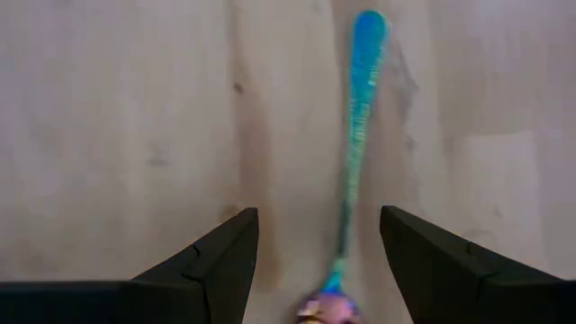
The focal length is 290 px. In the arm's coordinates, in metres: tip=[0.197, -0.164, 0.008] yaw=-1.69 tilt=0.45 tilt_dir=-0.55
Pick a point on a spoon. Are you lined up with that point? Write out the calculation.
Spoon: pixel (355, 135)
Going straight down, the gripper lands at: (307, 211)
Error right in the image ≈ 0.021 m
Error up in the image ≈ 0.033 m
Image right, in the arm's axes = (cos(yaw), sin(yaw)) = (cos(-1.69), sin(-1.69)) = (-0.119, -0.993)
Image up, in the arm's axes = (-sin(yaw), cos(yaw)) = (0.993, -0.119)
Move = error right · image right + error up · image up = 0.021 · (-0.119, -0.993) + 0.033 · (0.993, -0.119) = (0.030, -0.025) m
Target = tip + move = (0.197, -0.164) + (0.030, -0.025) = (0.227, -0.189) m
Distance to move = √(0.030² + (-0.025)²) = 0.039 m
Lined up (within 0.02 m)? 0.039 ≥ 0.02, so no
